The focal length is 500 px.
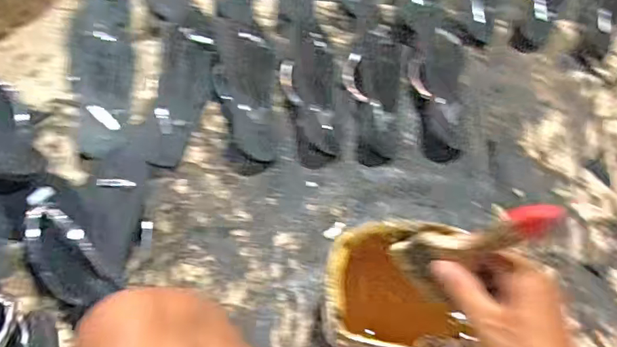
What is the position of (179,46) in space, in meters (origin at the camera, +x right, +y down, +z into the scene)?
(-0.185, -0.183, 0.745)

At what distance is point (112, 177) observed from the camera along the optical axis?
2.201ft

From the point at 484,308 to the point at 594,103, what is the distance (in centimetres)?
52.1

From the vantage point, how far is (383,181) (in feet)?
2.244

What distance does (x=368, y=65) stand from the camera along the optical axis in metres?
0.761

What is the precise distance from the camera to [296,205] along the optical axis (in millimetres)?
685

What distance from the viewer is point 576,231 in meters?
0.647

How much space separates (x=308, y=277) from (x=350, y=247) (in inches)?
5.46

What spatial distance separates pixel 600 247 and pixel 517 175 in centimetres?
14.5

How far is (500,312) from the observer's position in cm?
35.9

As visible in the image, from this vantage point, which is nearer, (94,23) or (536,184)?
(536,184)

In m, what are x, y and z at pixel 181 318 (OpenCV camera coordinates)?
(-0.108, 0.125, 0.433)

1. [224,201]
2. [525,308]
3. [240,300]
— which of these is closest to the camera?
[525,308]

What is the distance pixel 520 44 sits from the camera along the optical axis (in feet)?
2.602

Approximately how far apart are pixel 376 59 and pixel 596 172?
0.362 meters

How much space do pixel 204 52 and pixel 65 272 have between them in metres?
0.354

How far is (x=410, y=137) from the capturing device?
71.7cm

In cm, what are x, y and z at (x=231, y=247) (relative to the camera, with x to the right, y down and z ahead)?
(-10.1, 9.9, 66.6)

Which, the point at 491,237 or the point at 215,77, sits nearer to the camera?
the point at 491,237

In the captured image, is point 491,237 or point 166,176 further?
point 166,176

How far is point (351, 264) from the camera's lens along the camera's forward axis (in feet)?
1.705

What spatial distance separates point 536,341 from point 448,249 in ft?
0.310

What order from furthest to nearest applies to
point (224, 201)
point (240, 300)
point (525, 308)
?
point (224, 201), point (240, 300), point (525, 308)
